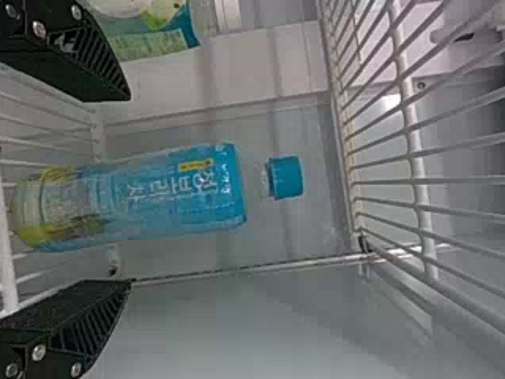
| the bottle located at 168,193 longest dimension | 16.0 cm |
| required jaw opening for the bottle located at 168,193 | 5.4 cm |
